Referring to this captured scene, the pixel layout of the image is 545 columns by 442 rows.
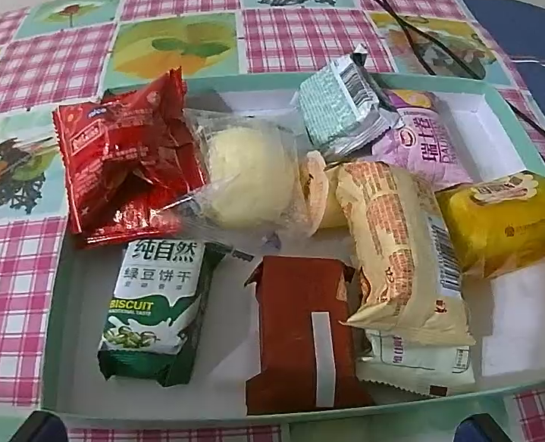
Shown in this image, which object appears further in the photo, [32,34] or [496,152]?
[32,34]

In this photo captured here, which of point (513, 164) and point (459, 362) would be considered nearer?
point (459, 362)

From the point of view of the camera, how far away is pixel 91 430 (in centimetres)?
19.3

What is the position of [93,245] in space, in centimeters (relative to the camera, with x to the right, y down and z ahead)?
(-9.5, 1.2, 23.7)

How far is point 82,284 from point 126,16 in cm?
31.5

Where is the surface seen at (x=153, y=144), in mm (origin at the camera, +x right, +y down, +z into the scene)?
(-57, -38, 219)

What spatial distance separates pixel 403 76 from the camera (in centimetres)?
32.2

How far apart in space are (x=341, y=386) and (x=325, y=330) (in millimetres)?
26

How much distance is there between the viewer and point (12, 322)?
0.748 ft

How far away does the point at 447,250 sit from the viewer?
0.195 meters

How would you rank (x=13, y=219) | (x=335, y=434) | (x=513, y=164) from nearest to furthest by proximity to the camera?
1. (x=335, y=434)
2. (x=13, y=219)
3. (x=513, y=164)

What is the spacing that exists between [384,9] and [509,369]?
370 millimetres

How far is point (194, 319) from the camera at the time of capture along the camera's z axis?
209mm

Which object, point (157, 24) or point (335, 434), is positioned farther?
point (157, 24)

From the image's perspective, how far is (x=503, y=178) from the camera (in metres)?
0.246

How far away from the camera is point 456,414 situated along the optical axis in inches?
7.84

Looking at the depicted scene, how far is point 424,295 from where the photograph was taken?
178 millimetres

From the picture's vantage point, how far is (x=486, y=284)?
243 millimetres

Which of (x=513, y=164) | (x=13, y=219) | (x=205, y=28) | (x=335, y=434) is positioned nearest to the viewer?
(x=335, y=434)

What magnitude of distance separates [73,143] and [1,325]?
0.360 feet

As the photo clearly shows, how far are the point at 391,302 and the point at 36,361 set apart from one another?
18.0 cm

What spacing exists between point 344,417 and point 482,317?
0.095 meters

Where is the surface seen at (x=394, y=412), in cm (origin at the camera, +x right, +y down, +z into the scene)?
(5.8, 8.8, 19.9)
